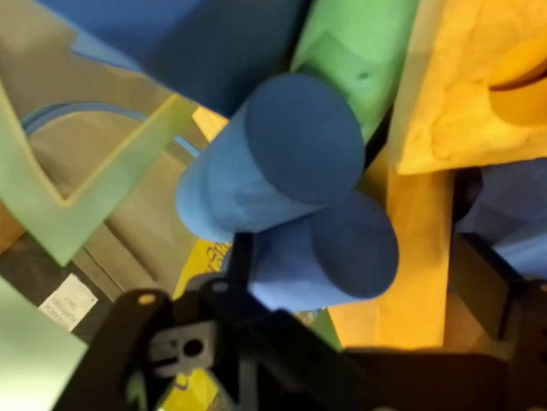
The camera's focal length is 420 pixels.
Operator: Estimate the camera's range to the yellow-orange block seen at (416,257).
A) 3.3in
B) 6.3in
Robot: B
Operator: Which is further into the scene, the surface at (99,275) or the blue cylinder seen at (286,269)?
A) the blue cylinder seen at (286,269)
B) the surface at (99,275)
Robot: B
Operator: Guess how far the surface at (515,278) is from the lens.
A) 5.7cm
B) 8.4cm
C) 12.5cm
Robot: C
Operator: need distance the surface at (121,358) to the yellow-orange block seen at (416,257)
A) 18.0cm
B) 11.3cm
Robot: B
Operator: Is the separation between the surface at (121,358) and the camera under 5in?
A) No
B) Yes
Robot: B
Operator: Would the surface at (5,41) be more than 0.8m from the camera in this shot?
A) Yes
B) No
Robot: A
